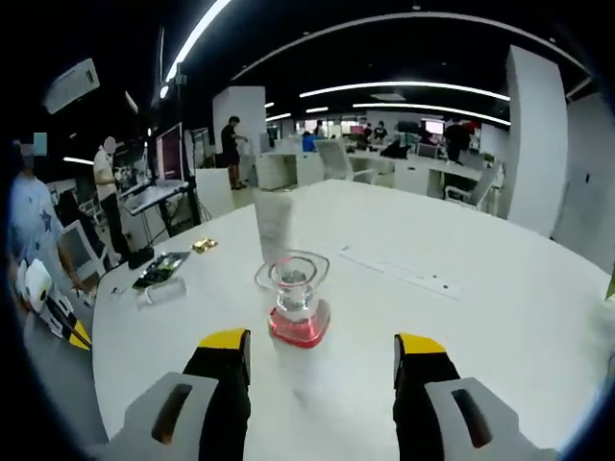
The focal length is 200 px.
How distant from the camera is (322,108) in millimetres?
4685

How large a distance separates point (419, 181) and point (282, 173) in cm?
252.6

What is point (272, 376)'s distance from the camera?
0.199 metres

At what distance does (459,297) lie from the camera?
28.7 cm

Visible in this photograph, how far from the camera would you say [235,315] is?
0.926ft

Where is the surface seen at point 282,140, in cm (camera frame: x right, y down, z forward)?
(-62.5, -164.8, 300.1)

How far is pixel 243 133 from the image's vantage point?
3.846 metres

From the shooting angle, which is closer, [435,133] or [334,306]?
[334,306]

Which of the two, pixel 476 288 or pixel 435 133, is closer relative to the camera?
pixel 476 288

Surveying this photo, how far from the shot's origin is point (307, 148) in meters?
2.787

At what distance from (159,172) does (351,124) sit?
16.736 ft

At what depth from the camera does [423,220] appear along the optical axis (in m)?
0.572

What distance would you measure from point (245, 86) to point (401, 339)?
515.8 cm

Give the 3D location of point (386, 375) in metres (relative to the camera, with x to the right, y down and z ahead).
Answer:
(0.079, 0.158, 0.193)

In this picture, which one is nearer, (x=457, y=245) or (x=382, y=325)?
(x=382, y=325)

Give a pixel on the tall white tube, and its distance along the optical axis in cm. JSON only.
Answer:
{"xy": [273, 228], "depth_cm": 18.2}

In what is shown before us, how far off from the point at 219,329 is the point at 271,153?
11.205 feet

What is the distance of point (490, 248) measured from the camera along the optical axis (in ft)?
1.359
